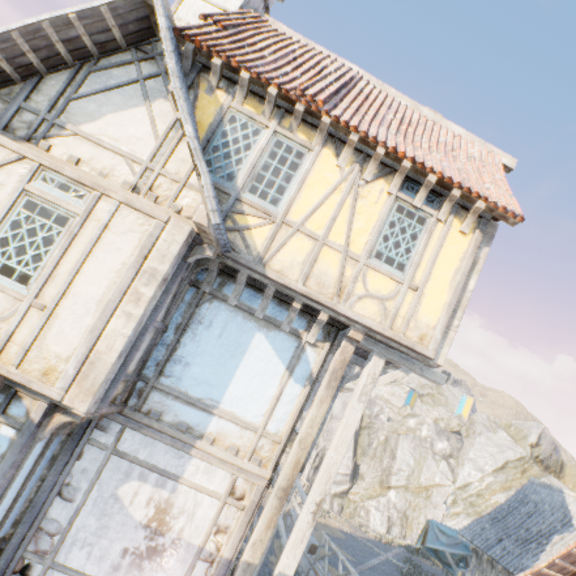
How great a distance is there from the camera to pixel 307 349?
747 cm

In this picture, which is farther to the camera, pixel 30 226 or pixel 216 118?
pixel 216 118

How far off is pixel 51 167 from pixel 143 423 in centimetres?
414

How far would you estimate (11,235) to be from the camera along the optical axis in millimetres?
6537

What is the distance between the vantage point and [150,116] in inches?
284

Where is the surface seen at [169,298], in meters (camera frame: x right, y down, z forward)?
(-1.83, 0.19, 6.84)

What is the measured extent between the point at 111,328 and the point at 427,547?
58.1 feet

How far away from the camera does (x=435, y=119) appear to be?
10262 millimetres

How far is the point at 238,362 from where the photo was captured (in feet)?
24.1

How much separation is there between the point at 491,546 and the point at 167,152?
15.1 m

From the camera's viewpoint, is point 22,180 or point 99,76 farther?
point 99,76

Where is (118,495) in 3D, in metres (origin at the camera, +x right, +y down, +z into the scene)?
(-2.66, 3.32, 6.76)

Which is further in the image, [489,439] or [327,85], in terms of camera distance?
[489,439]

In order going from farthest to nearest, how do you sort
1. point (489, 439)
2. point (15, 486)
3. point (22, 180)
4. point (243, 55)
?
point (489, 439), point (243, 55), point (22, 180), point (15, 486)

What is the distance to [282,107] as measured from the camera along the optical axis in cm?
769

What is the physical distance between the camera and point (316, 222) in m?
7.35

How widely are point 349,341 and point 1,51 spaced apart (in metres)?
6.85

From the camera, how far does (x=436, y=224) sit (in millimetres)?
7533

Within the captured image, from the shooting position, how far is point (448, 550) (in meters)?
15.3

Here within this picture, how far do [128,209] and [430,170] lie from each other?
4986mm

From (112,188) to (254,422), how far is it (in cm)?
430

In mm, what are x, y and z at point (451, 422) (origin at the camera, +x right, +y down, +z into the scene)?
(16834, 13857, 40478)

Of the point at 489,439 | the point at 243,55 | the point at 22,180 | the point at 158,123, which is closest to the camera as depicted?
the point at 22,180
